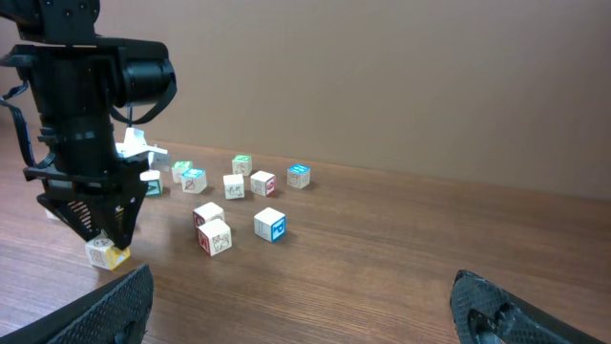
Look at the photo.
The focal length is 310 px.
For this image, is pixel (299, 57) less than 26 centimetres away from the camera? (yes/no) -> no
Between pixel (364, 42) and pixel (159, 46), how far is it? -> 34.5 centimetres
depth from camera for pixel (577, 103) -> 49.1 centimetres
From this vantage point, how far off is pixel (318, 34)? -> 55.1 centimetres
Need depth of pixel (159, 46) from the camera. -> 32.7 centimetres
Is the distance from the camera to pixel (228, 152) smaller than the distance from the camera to pixel (194, 175)? (yes/no) -> no
What's the z-distance of pixel (364, 42) from the camera? -> 53.6 centimetres
